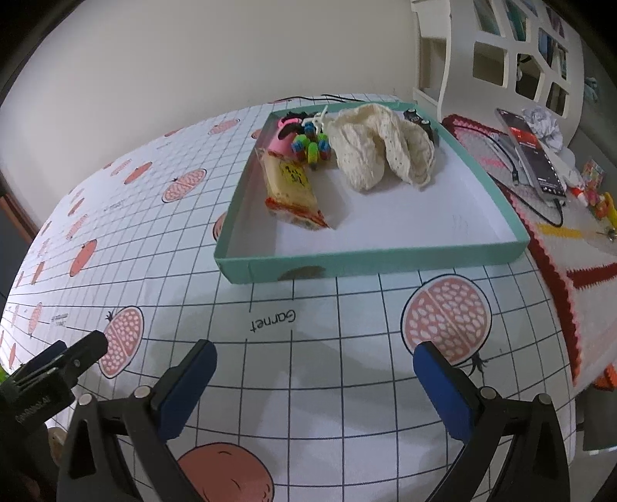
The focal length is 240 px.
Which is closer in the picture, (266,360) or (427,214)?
(266,360)

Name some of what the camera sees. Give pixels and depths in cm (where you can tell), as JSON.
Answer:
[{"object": "cream knitted cloth", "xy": [380, 148], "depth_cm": 18.5}, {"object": "shallow teal box", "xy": [370, 258], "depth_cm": 14.1}, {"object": "packaged corn cob", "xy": [292, 189], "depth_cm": 17.0}, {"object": "crocheted red-and-white mat", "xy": [558, 216]}, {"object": "phone", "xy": [530, 151]}]

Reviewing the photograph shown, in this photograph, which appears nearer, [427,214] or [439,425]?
[439,425]

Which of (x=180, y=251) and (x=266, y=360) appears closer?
(x=266, y=360)

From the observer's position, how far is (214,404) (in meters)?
0.12

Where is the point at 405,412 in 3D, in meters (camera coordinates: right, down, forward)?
(0.049, 0.076, 0.103)

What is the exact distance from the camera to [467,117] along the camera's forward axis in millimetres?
276

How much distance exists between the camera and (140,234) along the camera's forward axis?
220mm

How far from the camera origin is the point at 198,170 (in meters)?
0.28

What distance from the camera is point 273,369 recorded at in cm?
12.8

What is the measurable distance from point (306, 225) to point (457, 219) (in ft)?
0.42

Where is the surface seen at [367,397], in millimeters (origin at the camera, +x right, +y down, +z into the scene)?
(28, 68, 112)

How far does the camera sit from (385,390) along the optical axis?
11.2 cm

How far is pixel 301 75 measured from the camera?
0.43 m

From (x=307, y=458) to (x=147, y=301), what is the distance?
0.17 m

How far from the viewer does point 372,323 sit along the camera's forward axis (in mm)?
136

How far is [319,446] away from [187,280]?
0.15 metres

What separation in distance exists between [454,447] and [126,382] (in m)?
0.23
